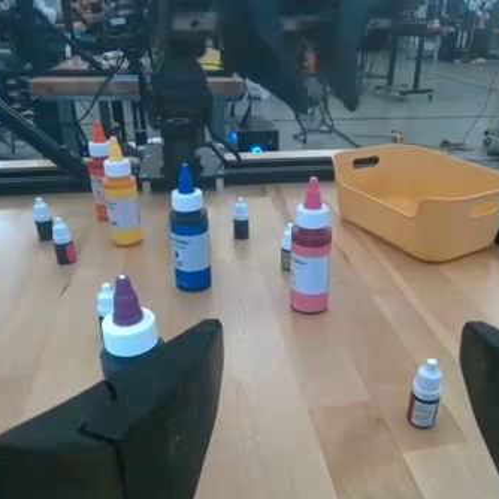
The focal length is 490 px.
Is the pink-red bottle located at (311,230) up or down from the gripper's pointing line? Down
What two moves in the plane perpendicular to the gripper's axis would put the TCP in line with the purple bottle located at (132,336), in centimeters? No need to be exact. Left by 9 cm, down by 6 cm
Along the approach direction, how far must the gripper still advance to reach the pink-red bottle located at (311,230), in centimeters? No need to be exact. 29 cm
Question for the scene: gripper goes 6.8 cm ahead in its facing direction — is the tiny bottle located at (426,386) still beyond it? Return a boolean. True
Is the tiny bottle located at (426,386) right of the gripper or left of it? Right
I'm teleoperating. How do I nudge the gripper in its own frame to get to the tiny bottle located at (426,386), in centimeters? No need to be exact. Right by 7 cm, down by 12 cm, forward by 16 cm
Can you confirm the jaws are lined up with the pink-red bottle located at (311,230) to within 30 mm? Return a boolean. False
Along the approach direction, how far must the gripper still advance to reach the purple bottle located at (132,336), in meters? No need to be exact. 0.12 m
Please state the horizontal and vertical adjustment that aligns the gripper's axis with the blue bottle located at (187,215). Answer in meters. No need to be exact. Left by 0.11 m, down by 0.05 m
